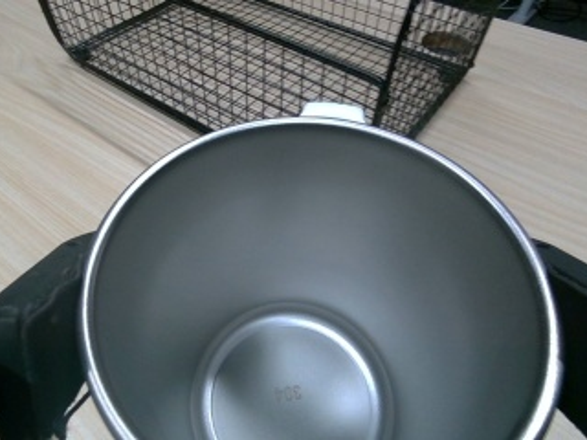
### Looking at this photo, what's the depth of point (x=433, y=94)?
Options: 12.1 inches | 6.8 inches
12.1 inches

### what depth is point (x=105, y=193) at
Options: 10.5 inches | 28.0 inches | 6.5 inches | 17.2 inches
10.5 inches

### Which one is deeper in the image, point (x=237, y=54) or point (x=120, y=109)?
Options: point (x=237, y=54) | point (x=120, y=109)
point (x=237, y=54)

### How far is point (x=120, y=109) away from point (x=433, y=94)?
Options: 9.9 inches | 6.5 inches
9.9 inches

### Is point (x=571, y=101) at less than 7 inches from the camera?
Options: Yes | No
No

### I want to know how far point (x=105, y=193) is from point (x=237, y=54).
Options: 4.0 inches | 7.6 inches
7.6 inches

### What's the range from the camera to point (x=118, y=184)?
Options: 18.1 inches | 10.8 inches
10.8 inches

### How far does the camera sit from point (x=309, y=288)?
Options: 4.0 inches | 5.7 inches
4.0 inches

